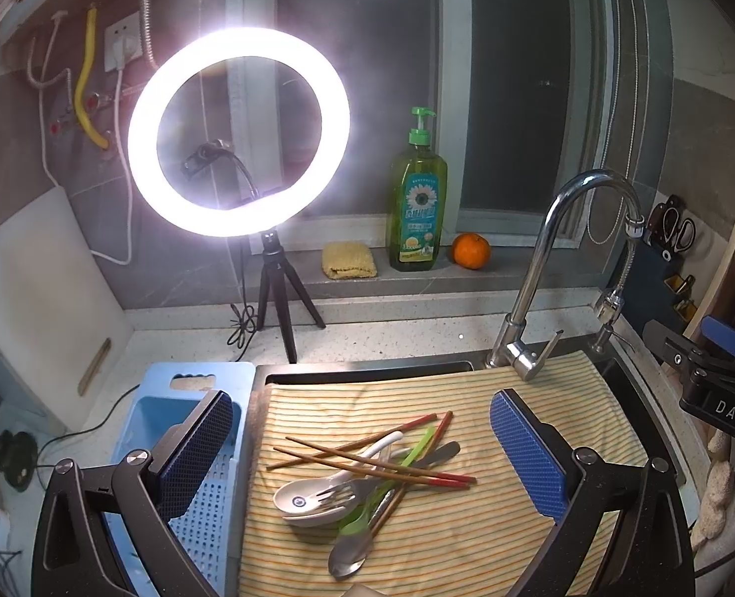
- Between the point at (360,164) and the point at (238,355), how far is it?
(a) 41.3 cm (b) 84.2 cm
- a
- Between the point at (263,138) and the point at (574,397), how far is it?
(a) 15.1 cm (b) 67.0 cm (c) 31.8 cm
- b
- Between the point at (445,281) and the point at (487,343), how far is it?
(a) 3.8 cm (b) 13.7 cm (c) 7.2 cm (d) 2.0 cm
- b
- Tell me the distance from the viewpoint to the point at (445,281).
(a) 5.7 cm (b) 25.6 cm (c) 12.1 cm (d) 54.4 cm
- d
